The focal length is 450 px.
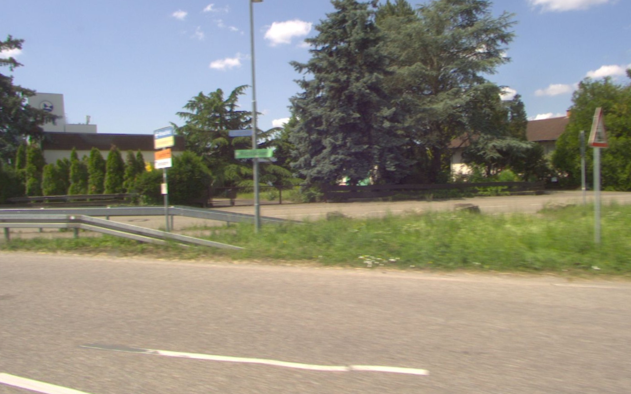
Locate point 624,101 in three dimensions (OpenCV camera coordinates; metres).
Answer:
(24.08, -7.14, 33.41)

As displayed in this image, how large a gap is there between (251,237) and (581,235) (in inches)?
277

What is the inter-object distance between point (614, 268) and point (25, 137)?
1070 inches

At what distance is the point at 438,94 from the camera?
36.0 metres

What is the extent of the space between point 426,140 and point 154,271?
25.3m

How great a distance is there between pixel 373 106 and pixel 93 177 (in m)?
15.5

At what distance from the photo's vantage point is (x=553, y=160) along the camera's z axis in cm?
3780

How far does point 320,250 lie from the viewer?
9.42 m

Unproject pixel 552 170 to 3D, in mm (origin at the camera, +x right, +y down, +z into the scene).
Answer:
(21374, -2285, 39052)

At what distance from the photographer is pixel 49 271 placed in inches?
329

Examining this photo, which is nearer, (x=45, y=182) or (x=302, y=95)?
(x=45, y=182)

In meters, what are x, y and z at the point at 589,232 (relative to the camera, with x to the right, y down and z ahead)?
(5.54, 0.69, 8.75)

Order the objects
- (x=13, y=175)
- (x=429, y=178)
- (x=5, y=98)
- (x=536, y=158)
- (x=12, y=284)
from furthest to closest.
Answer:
(x=536, y=158) > (x=429, y=178) > (x=5, y=98) > (x=13, y=175) > (x=12, y=284)

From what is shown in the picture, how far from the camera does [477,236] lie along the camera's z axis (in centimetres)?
907

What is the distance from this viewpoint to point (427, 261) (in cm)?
816

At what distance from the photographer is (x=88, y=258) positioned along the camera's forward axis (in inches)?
381

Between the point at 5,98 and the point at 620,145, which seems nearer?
the point at 5,98

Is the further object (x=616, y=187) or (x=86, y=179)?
(x=616, y=187)

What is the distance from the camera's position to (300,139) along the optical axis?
26.3 m

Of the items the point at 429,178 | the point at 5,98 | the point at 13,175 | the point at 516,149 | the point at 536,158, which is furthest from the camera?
the point at 536,158

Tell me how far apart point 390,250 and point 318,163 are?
17.9 metres

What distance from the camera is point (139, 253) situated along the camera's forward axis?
9759mm

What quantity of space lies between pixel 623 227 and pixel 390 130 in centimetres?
1855
